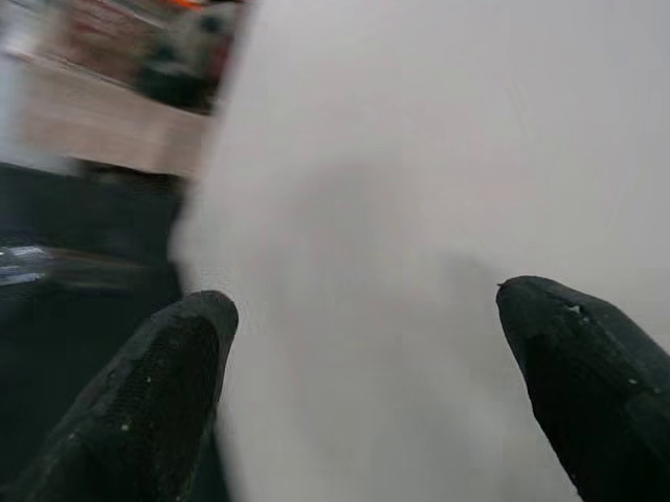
The estimated depth of the surface at (142, 18) from the camera is 91 centimetres.
The scene depth at the surface at (177, 336) is 8 centimetres.
The z-distance from the camera to the surface at (628, 436) is 6 centimetres.
The surface at (112, 386) has a depth from the camera of 6 centimetres.
Looking through the camera, the surface at (576, 364) is about 7 centimetres away.
